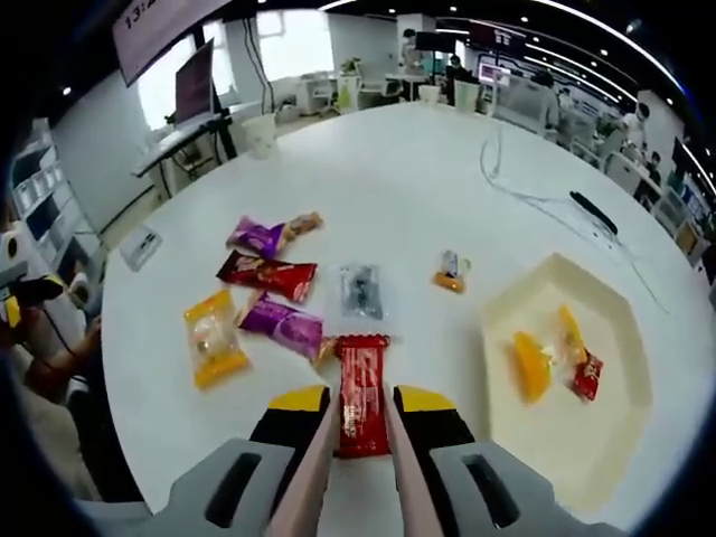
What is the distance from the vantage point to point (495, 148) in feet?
1.30

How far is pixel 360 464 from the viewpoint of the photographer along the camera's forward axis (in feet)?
0.36

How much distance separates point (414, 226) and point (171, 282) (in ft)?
0.93

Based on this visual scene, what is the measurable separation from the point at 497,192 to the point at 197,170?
319.1cm

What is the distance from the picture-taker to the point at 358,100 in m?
2.77

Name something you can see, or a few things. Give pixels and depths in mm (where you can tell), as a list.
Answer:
- purple packet [284, 326]: 155 mm
- red-wrapped sweet [585, 375]
- red snack bar [361, 383]: 125 mm
- cream hexagonal tray [627, 337]
- white table [415, 191]: 278 mm
- clear grey packet [359, 290]

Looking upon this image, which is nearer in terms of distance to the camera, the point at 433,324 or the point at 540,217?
the point at 433,324

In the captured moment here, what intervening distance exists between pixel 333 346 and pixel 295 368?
34 mm

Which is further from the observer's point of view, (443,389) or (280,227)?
(280,227)

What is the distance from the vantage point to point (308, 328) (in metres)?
0.15

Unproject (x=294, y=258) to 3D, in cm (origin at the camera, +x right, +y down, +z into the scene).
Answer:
(-6.3, -1.7, 21.7)

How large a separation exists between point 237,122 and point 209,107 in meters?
1.50

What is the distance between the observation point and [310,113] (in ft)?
11.50

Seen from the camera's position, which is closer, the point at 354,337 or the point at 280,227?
the point at 354,337

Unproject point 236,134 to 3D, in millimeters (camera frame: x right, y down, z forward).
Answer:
(-1096, -1246, 1586)

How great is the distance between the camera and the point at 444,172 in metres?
0.31

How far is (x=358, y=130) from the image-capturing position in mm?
463

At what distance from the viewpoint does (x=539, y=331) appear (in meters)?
0.14
